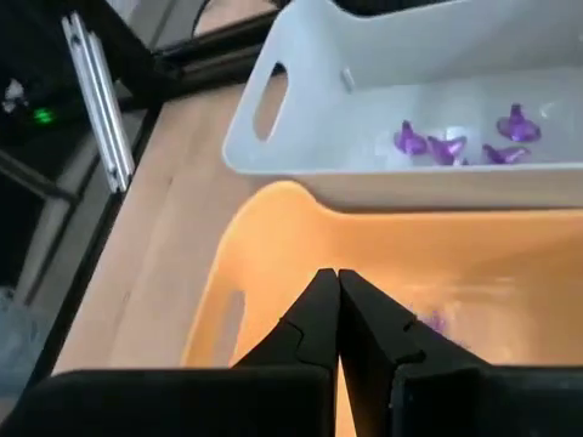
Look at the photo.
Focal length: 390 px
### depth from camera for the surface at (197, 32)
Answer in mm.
About 446 mm.

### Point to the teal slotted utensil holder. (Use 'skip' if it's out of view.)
skip

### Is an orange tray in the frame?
Yes.

